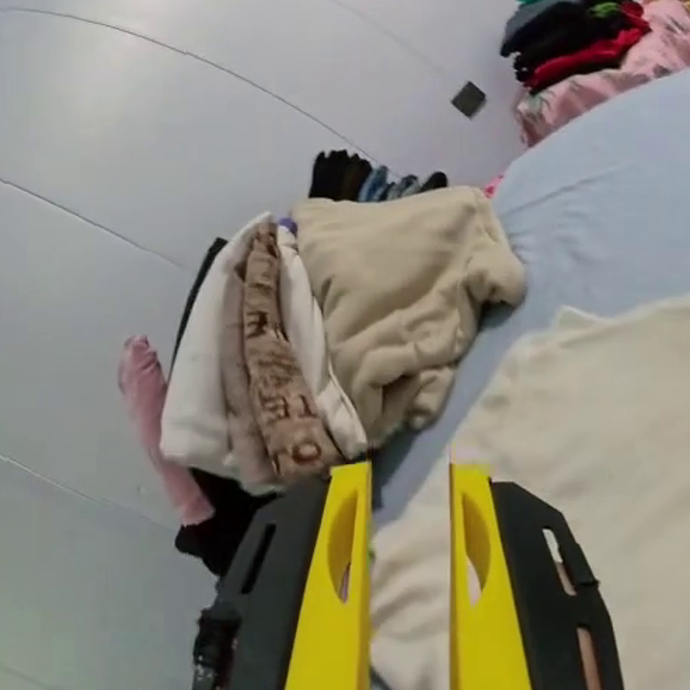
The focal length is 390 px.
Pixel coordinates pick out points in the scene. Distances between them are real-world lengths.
The Euclidean distance from the spot at pixel (x=391, y=519) to the spot at pixel (x=570, y=261) measures 14.9 inches.
The camera is separated from the spot at pixel (x=75, y=439) by 32.0 inches.
The direct distance between the spot at pixel (x=285, y=344) and the spot at pixel (x=75, y=439) works out to 26.9 inches.
The camera sees the spot at pixel (x=253, y=351) at a depth of 18.0 inches.
The distance from the camera to the spot at pixel (x=563, y=190) is 21.4 inches.
The spot at pixel (x=570, y=261) is at a depth of 16.6 inches.
